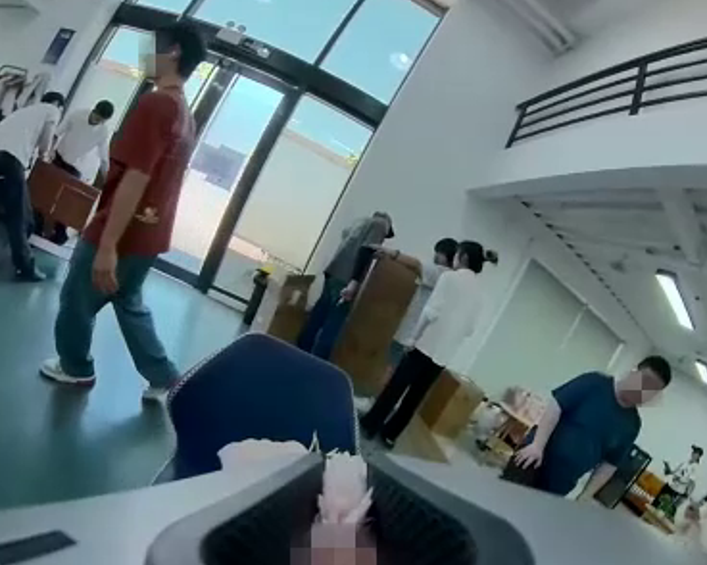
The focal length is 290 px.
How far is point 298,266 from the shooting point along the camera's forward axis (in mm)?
3319

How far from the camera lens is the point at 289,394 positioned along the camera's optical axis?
0.652 metres

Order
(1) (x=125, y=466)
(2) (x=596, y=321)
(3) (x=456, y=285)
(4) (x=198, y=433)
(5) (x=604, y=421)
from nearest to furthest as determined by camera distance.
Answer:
(4) (x=198, y=433) → (1) (x=125, y=466) → (5) (x=604, y=421) → (3) (x=456, y=285) → (2) (x=596, y=321)

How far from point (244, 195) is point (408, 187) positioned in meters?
1.773

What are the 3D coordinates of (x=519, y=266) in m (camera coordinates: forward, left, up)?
(3.441, -2.124, 0.245)

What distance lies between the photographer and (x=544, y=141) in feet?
7.331

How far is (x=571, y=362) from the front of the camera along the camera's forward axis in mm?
3995

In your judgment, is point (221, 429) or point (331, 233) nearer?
point (221, 429)

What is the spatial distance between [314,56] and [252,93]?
77.6 cm

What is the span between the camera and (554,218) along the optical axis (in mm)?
3075

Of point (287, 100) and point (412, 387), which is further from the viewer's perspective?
point (287, 100)

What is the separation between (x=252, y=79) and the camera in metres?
2.817

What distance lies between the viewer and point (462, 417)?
313.2cm

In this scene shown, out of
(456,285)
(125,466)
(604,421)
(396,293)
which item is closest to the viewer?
(125,466)

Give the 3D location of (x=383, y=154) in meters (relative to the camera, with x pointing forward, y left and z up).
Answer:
(3.011, -0.315, 1.371)

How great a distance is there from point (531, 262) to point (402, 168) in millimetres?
2077

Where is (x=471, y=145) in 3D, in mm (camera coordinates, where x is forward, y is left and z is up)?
(3065, -1329, 1584)

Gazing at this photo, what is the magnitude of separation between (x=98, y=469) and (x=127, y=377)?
68.0 cm

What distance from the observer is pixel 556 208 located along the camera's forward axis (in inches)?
111.41

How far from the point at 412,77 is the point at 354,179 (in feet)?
4.419

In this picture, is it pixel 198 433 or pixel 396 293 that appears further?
pixel 396 293

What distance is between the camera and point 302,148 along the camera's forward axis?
309.6 cm

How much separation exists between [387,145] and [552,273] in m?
2.769
